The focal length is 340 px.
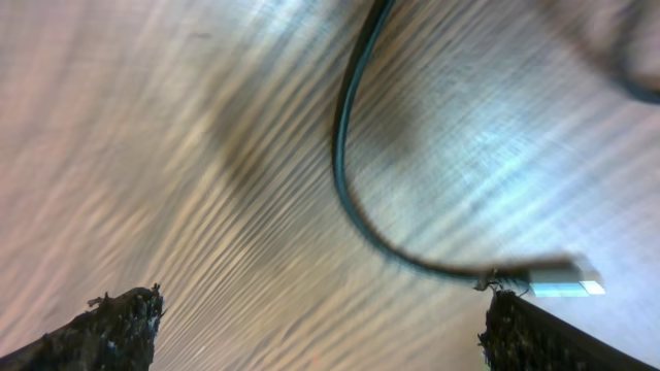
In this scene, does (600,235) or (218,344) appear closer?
(600,235)

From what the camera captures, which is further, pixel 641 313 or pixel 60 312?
pixel 60 312

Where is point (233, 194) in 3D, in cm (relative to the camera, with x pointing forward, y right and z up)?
(14.4, -4.0, -0.4)

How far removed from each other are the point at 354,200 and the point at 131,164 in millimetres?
95

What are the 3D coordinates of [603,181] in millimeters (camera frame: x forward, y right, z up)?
(126, 106, 1)

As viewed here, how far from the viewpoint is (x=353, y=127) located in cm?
12.3

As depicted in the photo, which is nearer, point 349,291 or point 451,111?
point 451,111

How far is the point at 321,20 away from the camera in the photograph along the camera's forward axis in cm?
10.5

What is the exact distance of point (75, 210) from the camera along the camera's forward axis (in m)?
0.156

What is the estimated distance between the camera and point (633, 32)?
10.0 centimetres

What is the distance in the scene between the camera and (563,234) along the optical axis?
141 mm

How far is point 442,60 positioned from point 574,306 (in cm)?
14.2

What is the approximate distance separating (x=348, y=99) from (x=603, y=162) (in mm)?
97

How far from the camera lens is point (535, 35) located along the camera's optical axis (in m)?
0.102

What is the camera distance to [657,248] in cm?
14.1

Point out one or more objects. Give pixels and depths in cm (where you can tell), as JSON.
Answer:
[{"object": "bench", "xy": [144, 144], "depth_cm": 13.4}, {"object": "black cable", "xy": [338, 155]}]

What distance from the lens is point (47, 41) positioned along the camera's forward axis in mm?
116

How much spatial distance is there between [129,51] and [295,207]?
84mm
